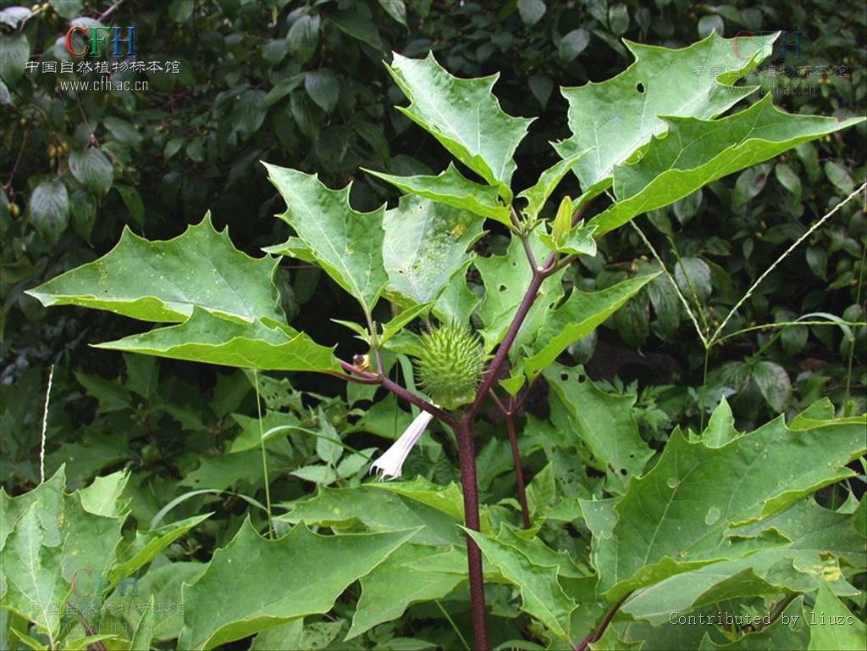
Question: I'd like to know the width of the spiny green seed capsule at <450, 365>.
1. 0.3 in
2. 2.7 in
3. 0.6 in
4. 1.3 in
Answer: 4

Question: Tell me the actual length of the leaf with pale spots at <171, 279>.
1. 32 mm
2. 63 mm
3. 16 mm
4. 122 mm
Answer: 4

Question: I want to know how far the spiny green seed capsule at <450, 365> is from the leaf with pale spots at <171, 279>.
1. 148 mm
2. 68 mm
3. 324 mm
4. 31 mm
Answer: 1

